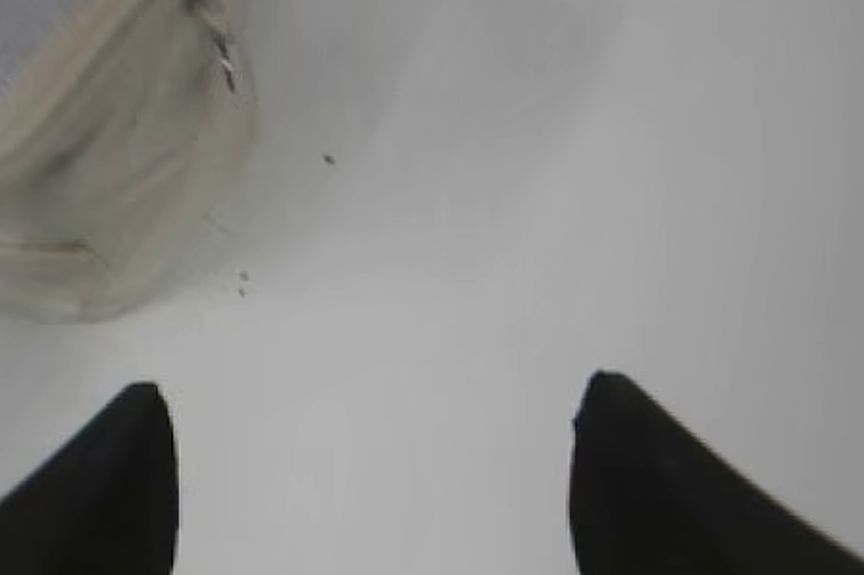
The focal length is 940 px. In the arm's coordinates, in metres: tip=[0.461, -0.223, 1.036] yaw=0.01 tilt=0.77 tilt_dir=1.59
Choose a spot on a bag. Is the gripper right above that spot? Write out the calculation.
Bag: at (56, 160)
Going straight down, the gripper lands at: (373, 548)
Error right in the picture ≈ -0.092 m
Error up in the picture ≈ 0.103 m
Picture right, in the arm's axes = (cos(yaw), sin(yaw)) = (cos(0.01), sin(0.01)) = (1.000, 0.010)
Picture up, in the arm's axes = (-sin(yaw), cos(yaw)) = (-0.010, 1.000)
Move = error right * picture right + error up * picture up = -0.092 * (1.000, 0.010) + 0.103 * (-0.010, 1.000) = (-0.093, 0.102) m
Target = tip + move = (0.461, -0.223) + (-0.093, 0.102) = (0.368, -0.121) m
Length of the move = sqrt((-0.093)^2 + 0.102^2) = 0.138 m
Lined up (within 0.02 m)? 0.138 >= 0.02, so no
